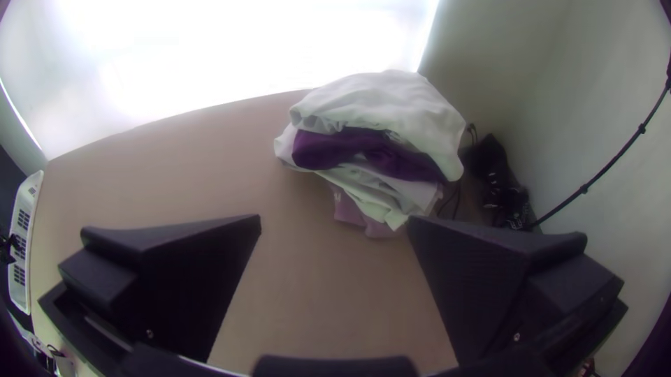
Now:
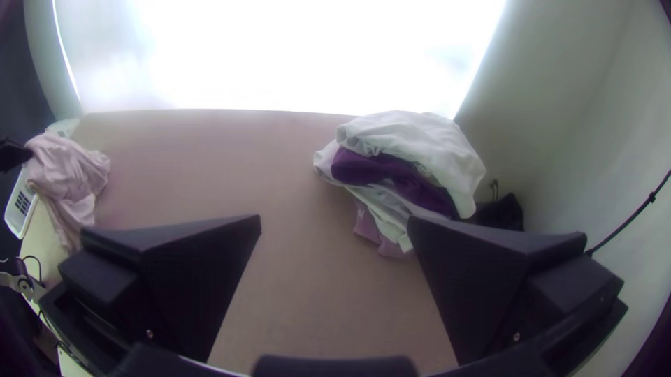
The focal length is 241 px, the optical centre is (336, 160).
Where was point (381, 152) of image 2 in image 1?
[344, 126]
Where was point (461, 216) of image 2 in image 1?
[449, 179]
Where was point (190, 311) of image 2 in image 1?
on the gripper
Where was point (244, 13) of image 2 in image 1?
[174, 9]
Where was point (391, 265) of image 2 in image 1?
[382, 246]
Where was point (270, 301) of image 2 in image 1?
[265, 313]
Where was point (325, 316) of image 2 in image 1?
[326, 316]
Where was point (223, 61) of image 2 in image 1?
[164, 65]
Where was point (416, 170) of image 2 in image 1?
[388, 139]
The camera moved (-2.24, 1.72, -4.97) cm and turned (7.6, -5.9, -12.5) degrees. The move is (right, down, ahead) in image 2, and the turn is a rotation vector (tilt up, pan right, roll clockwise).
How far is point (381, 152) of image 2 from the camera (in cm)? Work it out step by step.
In image 1: (344, 126)
Lens distortion: small
Without the rotation = (344, 126) rotated by (-7.6, 5.9, 12.5) degrees = (372, 163)
Disparity in y = 163 - 152 = 11 px
Pixels from centre = 163 - 160 = 3 px
Depth = (focal length * move down - pixels from centre * move ahead) / disparity = (241 * 1.72 - 3 * (-4.97)) / 11 = (414.52 - (-14.91)) / 11 = 429.43 / 11 = 39.0 cm
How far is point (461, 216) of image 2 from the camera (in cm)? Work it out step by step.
In image 1: (449, 179)
Lens distortion: too large to triangulate
Depth by eye: about 36.1 cm
